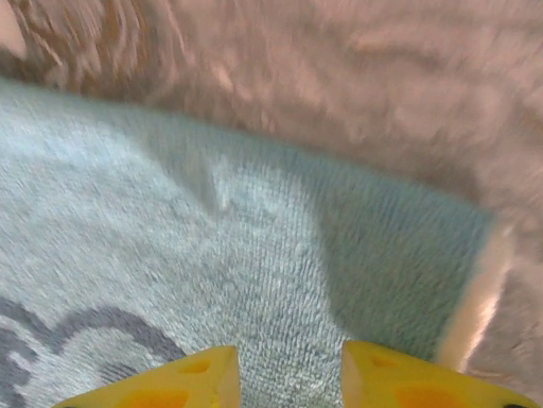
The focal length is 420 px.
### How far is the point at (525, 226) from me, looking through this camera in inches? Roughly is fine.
4 inches

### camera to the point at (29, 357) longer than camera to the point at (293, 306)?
yes

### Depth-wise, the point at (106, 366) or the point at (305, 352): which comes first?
the point at (305, 352)

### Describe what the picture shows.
A light blue towel with a dark design lies on a brownish, streaked surface, with yellow and orange gripper fingers at the bottom edge.

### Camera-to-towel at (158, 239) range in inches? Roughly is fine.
4 inches

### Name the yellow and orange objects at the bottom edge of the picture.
Gripper fingers

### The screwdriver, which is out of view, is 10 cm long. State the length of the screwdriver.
10 cm

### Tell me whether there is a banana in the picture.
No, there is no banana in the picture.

